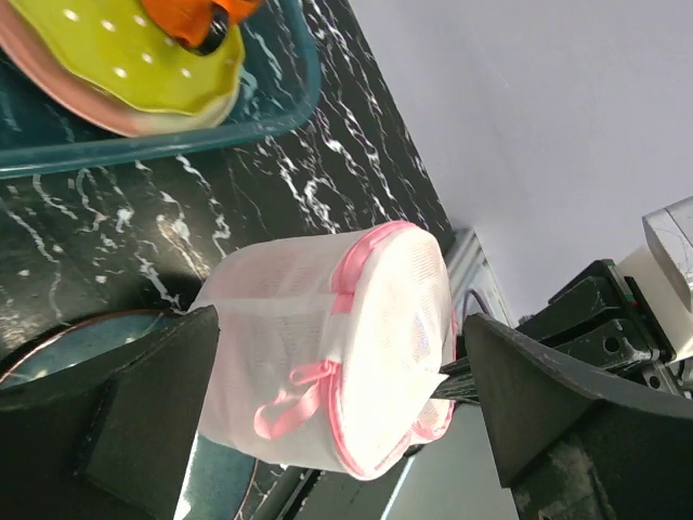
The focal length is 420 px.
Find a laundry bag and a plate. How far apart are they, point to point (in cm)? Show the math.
Laundry bag: at (338, 322), depth ≈ 20.1 cm
Plate: at (104, 40), depth ≈ 32.7 cm
Offset in the image plane ≈ 27.5 cm
Depth offset = 32.7 - 20.1 = 12.6 cm
Straight-line distance = sqrt(offset in the image plane^2 + depth offset^2) = sqrt(27.5^2 + 12.6^2) = 30.2 cm
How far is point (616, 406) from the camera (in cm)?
6.9
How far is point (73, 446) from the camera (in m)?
0.07
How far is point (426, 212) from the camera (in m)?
0.69
